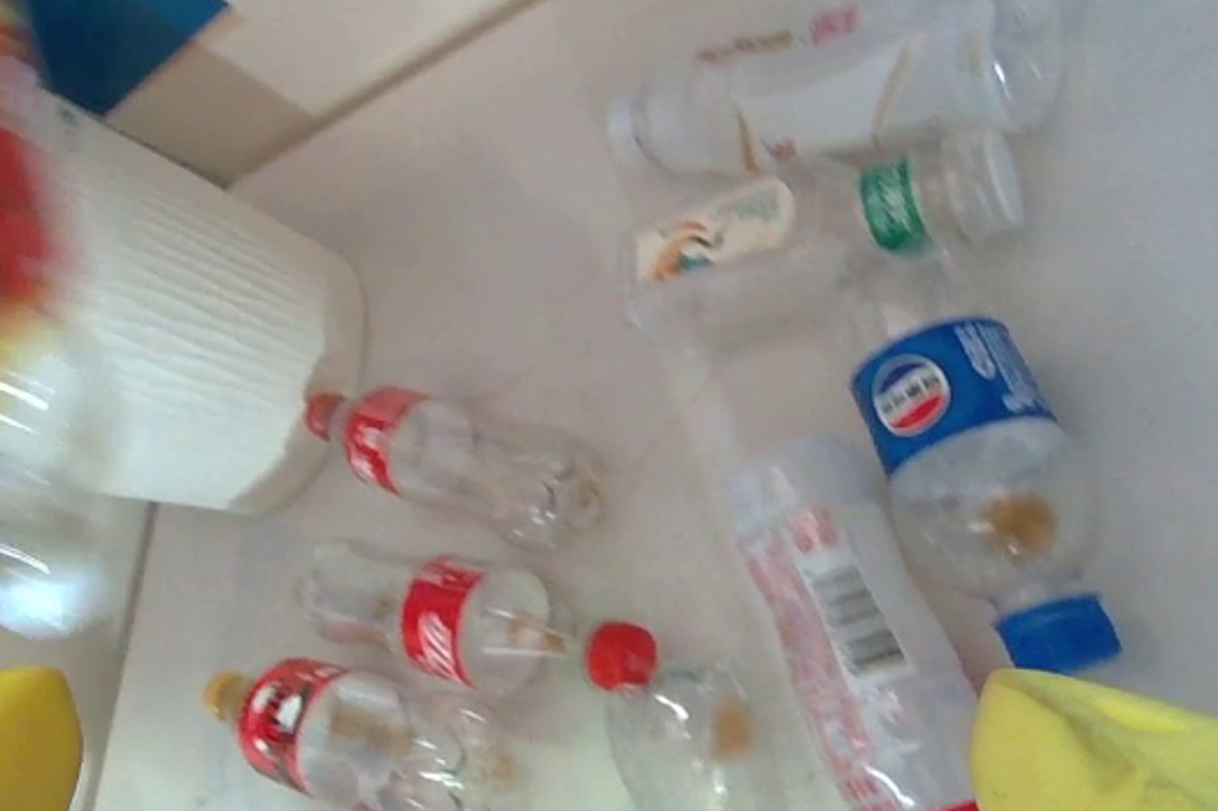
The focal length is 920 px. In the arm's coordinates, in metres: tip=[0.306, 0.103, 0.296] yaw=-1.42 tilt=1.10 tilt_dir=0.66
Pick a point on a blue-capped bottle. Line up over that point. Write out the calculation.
Blue-capped bottle: at (989, 477)
Going straight down, the gripper lands at: (1152, 781)
Error right in the picture ≈ -0.014 m
Error up in the picture ≈ 0.088 m
Picture right, in the arm's axes = (cos(yaw), sin(yaw)) = (cos(-1.42), sin(-1.42)) = (0.150, -0.989)
Picture up, in the arm's axes = (-sin(yaw), cos(yaw)) = (0.989, 0.150)
Move = error right × picture right + error up × picture up = -0.014 × (0.150, -0.989) + 0.088 × (0.989, 0.150) = (0.085, 0.027) m
New position = tip + move = (0.306, 0.103) + (0.085, 0.027) = (0.391, 0.130) m
Distance to move = √(0.085² + 0.027²) = 0.089 m
Lined up already (within 0.02 m)? 0.089 ≥ 0.02, so no
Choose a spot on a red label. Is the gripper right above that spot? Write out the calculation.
Red label: at (440, 589)
Going straight down, the gripper lands at: (1152, 781)
Error right in the picture ≈ -0.266 m
Error up in the picture ≈ 0.089 m
Picture right, in the arm's axes = (cos(yaw), sin(yaw)) = (cos(-1.42), sin(-1.42)) = (0.150, -0.989)
Picture up, in the arm's axes = (-sin(yaw), cos(yaw)) = (0.989, 0.150)
Move = error right × picture right + error up × picture up = -0.266 × (0.150, -0.989) + 0.089 × (0.989, 0.150) = (0.048, 0.276) m
New position = tip + move = (0.306, 0.103) + (0.048, 0.276) = (0.354, 0.379) m
Distance to move = √(0.048² + 0.276²) = 0.280 m
Lined up (within 0.02 m)? 0.280 ≥ 0.02, so no
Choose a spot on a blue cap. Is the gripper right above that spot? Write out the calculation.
Blue cap: at (1061, 635)
Going straight down, the gripper lands at: (1152, 781)
Error right in the picture ≈ -0.006 m
Error up in the picture ≈ 0.039 m
Picture right, in the arm's axes = (cos(yaw), sin(yaw)) = (cos(-1.42), sin(-1.42)) = (0.150, -0.989)
Picture up, in the arm's axes = (-sin(yaw), cos(yaw)) = (0.989, 0.150)
Move = error right × picture right + error up × picture up = -0.006 × (0.150, -0.989) + 0.039 × (0.989, 0.150) = (0.038, 0.012) m
New position = tip + move = (0.306, 0.103) + (0.038, 0.012) = (0.344, 0.115) m
Distance to move = √(0.038² + 0.012²) = 0.040 m
Lined up (within 0.02 m)? 0.040 ≥ 0.02, so no
